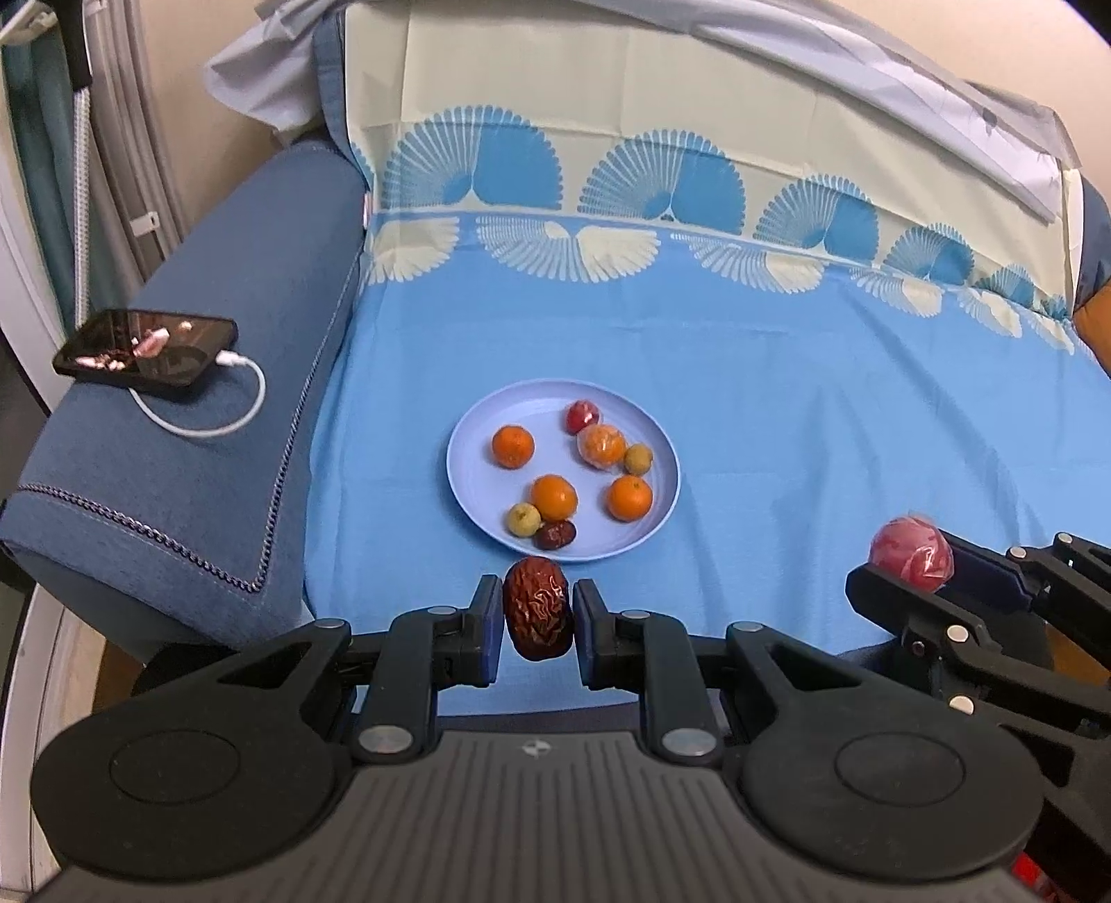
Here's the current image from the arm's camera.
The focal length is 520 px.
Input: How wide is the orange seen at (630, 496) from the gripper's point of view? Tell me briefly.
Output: Around 0.037 m, I'd say.
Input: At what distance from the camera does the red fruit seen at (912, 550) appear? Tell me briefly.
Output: 0.134 m or so.
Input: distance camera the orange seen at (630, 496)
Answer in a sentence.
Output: I'd estimate 0.409 m.
